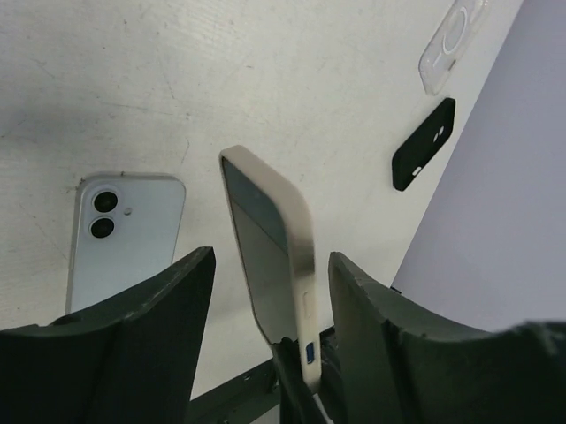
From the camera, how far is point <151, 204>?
9.2 inches.
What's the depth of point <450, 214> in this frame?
27.6 inches.
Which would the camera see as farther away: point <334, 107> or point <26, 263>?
Point <334, 107>.
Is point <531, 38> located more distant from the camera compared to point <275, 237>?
Yes.
